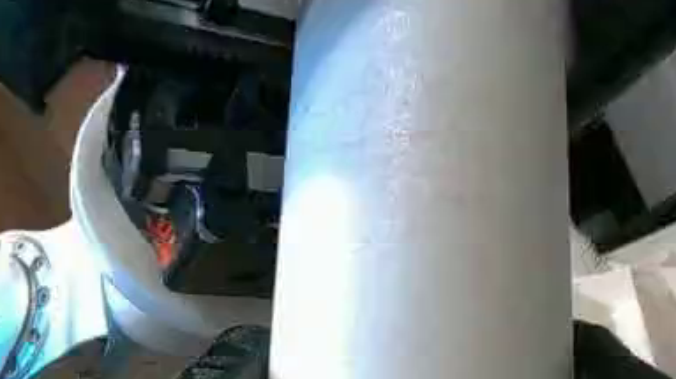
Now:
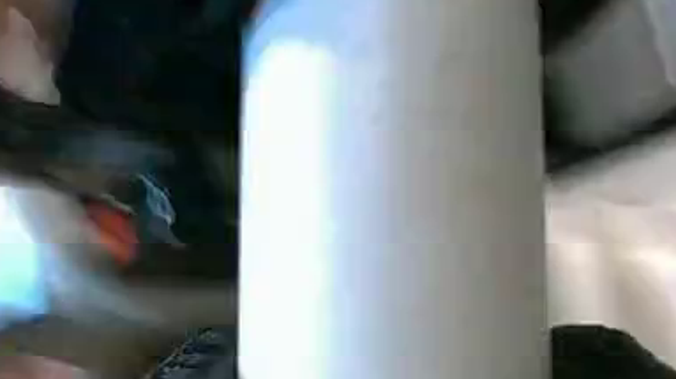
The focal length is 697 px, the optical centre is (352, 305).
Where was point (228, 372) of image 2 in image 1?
on the gripper
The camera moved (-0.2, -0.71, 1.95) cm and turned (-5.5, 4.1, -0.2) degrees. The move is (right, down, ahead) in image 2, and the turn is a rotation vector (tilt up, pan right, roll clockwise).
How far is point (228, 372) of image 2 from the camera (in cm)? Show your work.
Match in image 1: it moves with the camera, so can't triangulate
Depth ≈ 8.7 cm
